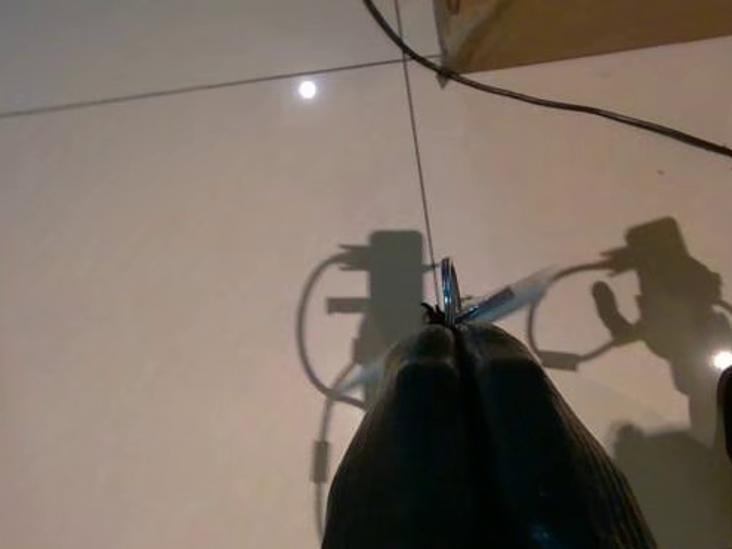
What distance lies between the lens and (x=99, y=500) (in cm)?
63.3

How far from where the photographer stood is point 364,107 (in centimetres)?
65.7

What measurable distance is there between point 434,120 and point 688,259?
0.313 metres

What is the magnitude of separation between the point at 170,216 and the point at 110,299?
0.360 feet

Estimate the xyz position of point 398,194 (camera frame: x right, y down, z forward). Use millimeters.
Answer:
(36, -86, 648)

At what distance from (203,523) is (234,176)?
36.4 centimetres

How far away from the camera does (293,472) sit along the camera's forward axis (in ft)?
2.036

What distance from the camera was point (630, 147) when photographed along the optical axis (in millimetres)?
637

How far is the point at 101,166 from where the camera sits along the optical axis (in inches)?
26.51

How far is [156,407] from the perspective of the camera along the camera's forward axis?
639mm

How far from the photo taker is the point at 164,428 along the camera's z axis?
25.05 inches

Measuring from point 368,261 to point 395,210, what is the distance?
2.41 inches

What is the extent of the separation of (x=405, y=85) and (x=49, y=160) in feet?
1.306

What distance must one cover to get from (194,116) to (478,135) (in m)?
0.310

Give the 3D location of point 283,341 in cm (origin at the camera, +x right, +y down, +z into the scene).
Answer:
(-8.6, 7.0, 63.7)

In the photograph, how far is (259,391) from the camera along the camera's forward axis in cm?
63.2

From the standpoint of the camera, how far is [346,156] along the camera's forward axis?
654 mm

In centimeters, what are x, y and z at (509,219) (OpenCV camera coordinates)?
(15.5, -5.9, 63.8)
